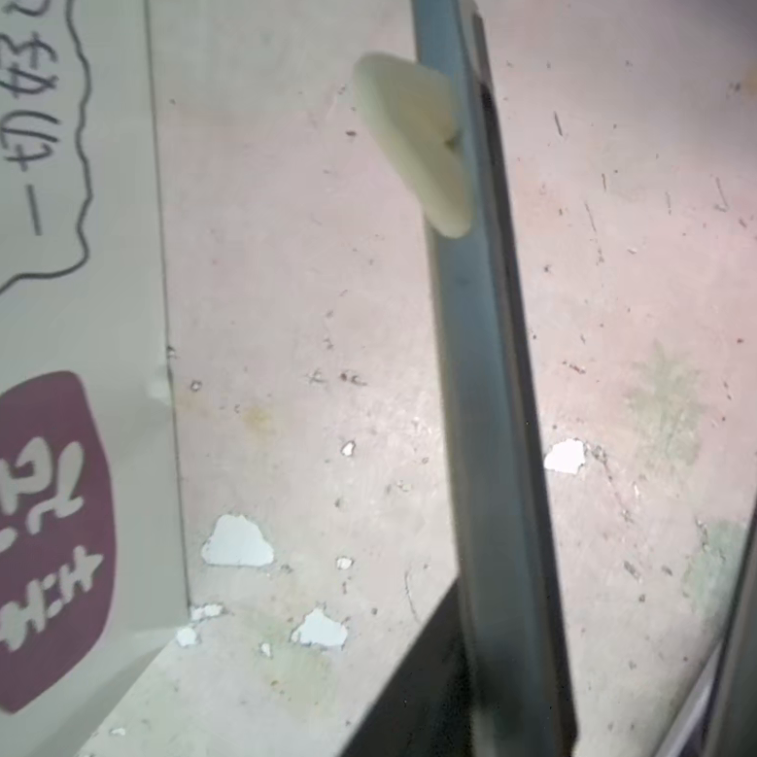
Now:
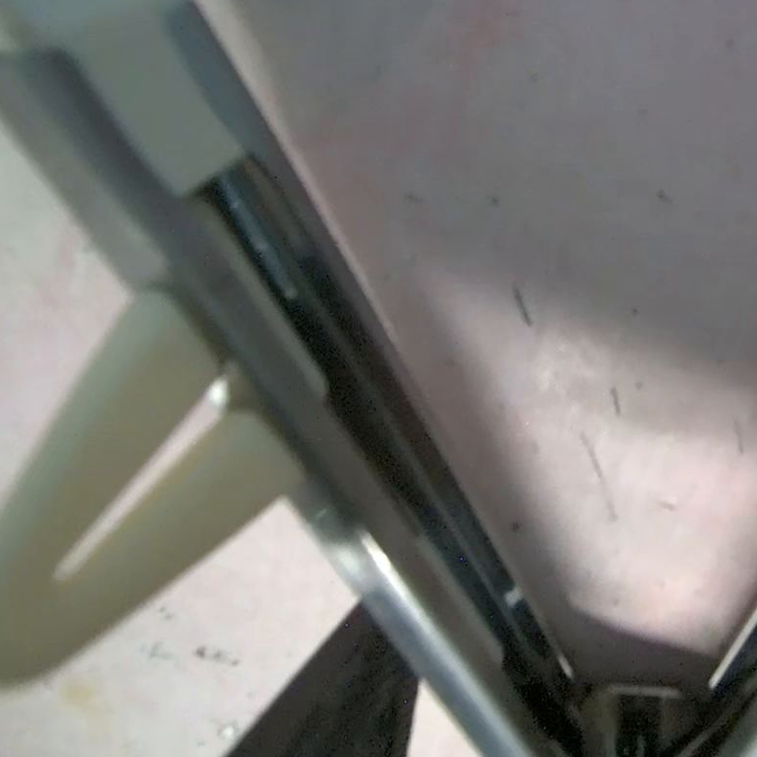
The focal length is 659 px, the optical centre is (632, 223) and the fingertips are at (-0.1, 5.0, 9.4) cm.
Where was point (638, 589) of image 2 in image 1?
[614, 314]
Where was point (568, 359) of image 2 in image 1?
[581, 156]
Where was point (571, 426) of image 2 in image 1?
[581, 198]
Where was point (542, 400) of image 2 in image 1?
[566, 183]
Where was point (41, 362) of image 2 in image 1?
[299, 160]
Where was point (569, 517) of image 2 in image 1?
[577, 261]
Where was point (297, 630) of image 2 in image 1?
[408, 355]
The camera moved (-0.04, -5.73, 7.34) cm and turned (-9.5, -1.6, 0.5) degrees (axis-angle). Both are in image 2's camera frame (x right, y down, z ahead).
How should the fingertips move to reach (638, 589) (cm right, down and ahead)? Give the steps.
Same point in image 1: (614, 314)
Lens distortion: small
With the camera's turn undone = (614, 314) rotated by (9.5, 1.6, -0.5) degrees = (633, 204)
Parallax in y = 204 − 589 = -385 px
Pixels from centre = 204 − 223 = -19 px
Depth = (focal length × move down − pixels from centre × move ahead) ÷ parallax = (659 × (-5.73) − (-19) × 7.34) ÷ (-385) = (-3776.07 − (-139.46)) ÷ (-385) = -3636.61 ÷ (-385) = 9.4 cm
Right of the camera ≈ 0.1 cm
Down from the camera ≈ 4.9 cm
Offset = (right, down, depth) − fingertips = (0.1, 4.9, 9.4) − (-0.1, 5.0, 9.4) = (0.2, -0.1, 0.0) cm
Would the fingertips close on that exact spot? yes
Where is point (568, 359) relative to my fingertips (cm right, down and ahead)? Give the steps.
Same point in image 1: (581, 156)
Lens distortion: small
With the camera's turn undone = (581, 156) rotated by (9.5, 1.6, -0.5) degrees = (597, 43)
Parallax in y = 43 − 359 = -316 px
Pixels from centre = 43 − 223 = -180 px
Depth = (focal length × move down − pixels from centre × move ahead) ÷ parallax = (659 × (-5.73) − (-180) × 7.34) ÷ (-316) = (-3776.07 − (-1321.2)) ÷ (-316) = -2454.87 ÷ (-316) = 7.8 cm
Right of the camera = (x − centre x) × depth ÷ focal length = (568 − 632) × 7.8 ÷ 659 = -0.8 cm
Down from the camera = (y − centre y) × depth ÷ focal length = (359 − 223) × 7.8 ÷ 659 = 1.6 cm
Offset = (right, down, depth) − fingertips = (-0.8, 1.6, 7.8) − (-0.1, 5.0, 9.4) = (-0.7, -3.4, -1.6) cm
Would the fingertips close on that exact spot? no
